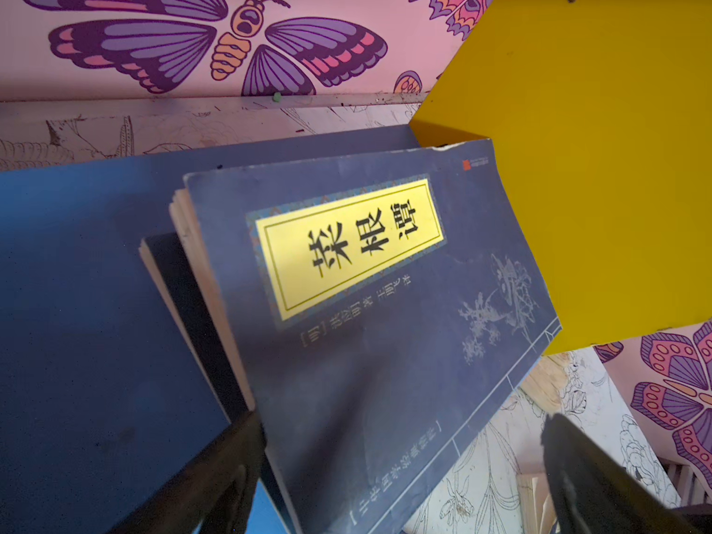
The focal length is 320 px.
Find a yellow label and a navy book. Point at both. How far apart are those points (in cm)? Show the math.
Yellow label: at (327, 244), depth ≈ 11.7 cm
Navy book: at (374, 290), depth ≈ 12.7 cm
Gap across the image ≈ 2.3 cm
Depth gap = 12.7 - 11.7 = 1.0 cm
Straight-line distance = √(gap across the image² + depth gap²) = √(2.3² + 1.0²) = 2.5 cm
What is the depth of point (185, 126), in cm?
31.5
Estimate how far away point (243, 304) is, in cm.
9.4
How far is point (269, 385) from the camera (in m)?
0.09
